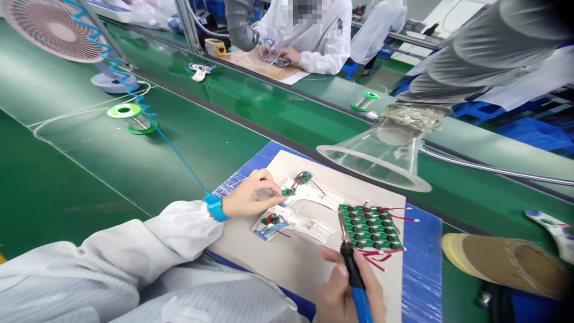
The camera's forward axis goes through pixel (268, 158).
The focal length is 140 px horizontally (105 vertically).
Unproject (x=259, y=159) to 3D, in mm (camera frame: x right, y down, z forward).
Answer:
(-23, 2, 369)

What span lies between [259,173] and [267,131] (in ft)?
0.751

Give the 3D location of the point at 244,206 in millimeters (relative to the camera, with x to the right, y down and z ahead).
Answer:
(-37, 100, 222)

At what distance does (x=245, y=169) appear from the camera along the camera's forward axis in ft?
1.155

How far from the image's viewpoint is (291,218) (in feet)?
0.953

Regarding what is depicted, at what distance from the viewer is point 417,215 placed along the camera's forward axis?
1.097ft

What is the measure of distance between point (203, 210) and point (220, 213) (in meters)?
0.031

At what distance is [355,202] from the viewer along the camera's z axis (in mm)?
331

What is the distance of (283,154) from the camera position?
381 millimetres

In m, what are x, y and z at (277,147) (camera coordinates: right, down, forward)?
(0.026, -0.047, 0.394)

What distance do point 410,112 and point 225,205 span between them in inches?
13.77

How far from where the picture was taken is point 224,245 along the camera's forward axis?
25.7 centimetres

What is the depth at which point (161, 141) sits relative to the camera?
15.50 inches

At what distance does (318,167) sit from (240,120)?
1.000 ft

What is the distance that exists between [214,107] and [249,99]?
0.378m

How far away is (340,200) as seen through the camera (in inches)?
12.63

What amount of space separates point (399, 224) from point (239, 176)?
39.7 centimetres

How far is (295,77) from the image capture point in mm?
686
